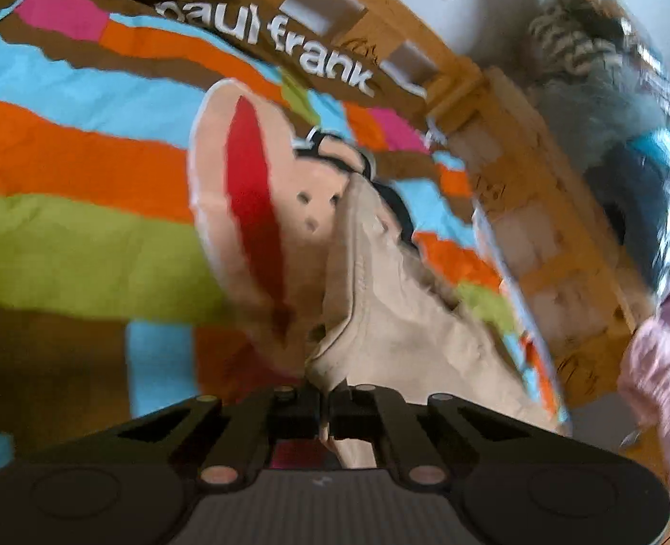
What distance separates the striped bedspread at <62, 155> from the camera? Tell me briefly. 19.3cm.
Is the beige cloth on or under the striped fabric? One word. On
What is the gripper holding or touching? The gripper is holding a piece of beige cloth.
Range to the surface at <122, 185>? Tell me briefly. Its depth is about 22.1cm.
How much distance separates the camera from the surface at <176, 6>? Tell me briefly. Close to 36.4cm.
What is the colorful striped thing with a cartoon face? A striped bedspread
